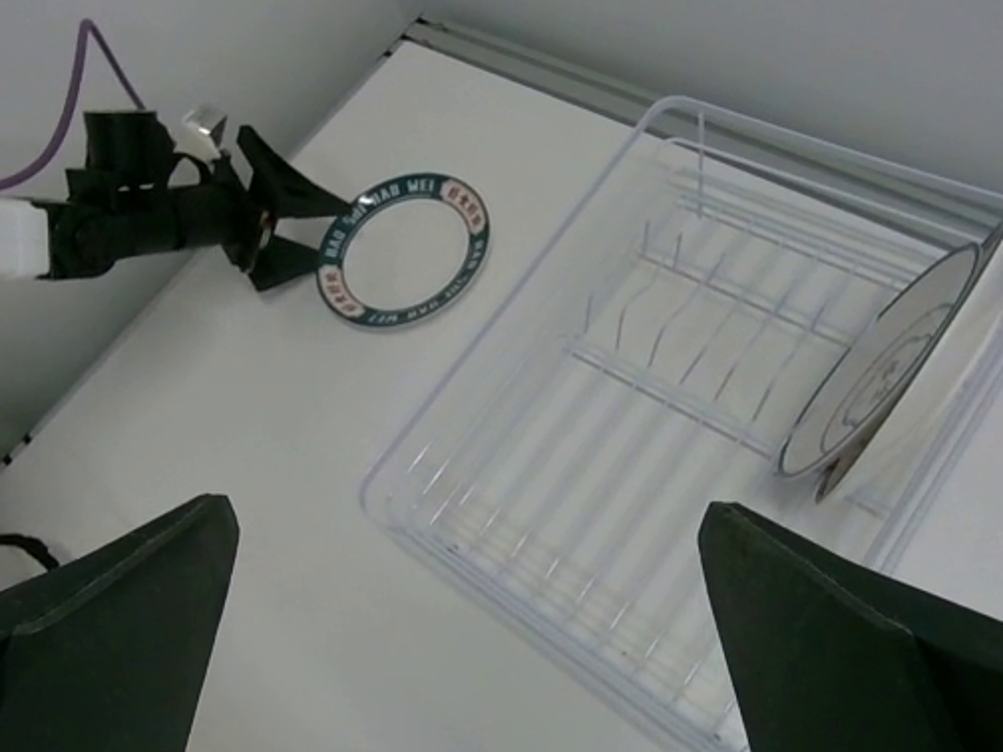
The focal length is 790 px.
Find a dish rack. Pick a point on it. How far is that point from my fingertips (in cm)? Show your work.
Where the fingertips would meet: at (461, 523), depth ≈ 14.9 cm
Dish rack: at (631, 390), depth ≈ 63.5 cm
Forward = object depth - fingertip depth = 63.5 - 14.9 = 48.6 cm
Right of the fingertips ≈ 12.9 cm
Down from the fingertips ≈ -3.7 cm
Straight-line distance = √(forward² + right² + down²) = √(48.6² + 12.9² + (-3.7)²) = 50.4 cm
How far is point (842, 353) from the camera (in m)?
0.599
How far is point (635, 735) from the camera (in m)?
0.525
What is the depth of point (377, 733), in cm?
57.7
